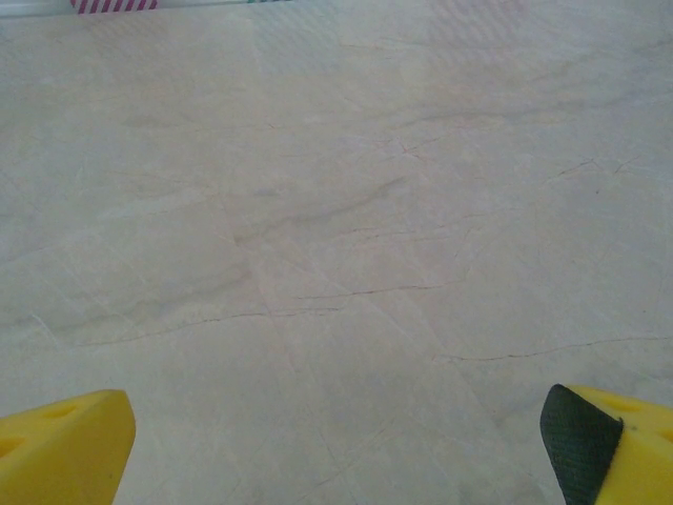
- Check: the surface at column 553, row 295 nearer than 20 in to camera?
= Yep
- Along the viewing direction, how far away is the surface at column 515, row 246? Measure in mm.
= 189
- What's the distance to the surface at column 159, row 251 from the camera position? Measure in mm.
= 205
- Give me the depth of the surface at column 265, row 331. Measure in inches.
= 6.8
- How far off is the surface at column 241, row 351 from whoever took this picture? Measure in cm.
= 16.9
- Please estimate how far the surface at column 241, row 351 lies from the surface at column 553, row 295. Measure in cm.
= 13.2
